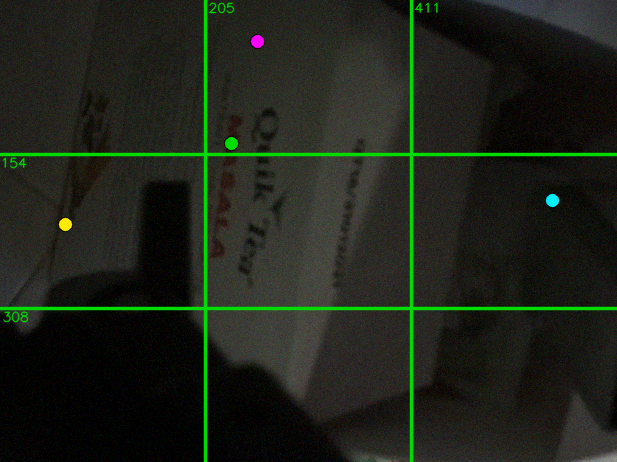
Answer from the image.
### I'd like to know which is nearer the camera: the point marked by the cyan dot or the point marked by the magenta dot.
The point marked by the cyan dot is nearer.

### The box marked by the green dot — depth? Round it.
It's 10 inches away.

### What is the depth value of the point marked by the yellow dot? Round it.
The depth is 12 inches.

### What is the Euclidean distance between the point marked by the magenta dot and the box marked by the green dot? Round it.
They're about 1 inch apart.

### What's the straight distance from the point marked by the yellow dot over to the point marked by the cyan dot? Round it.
About 7 inches.

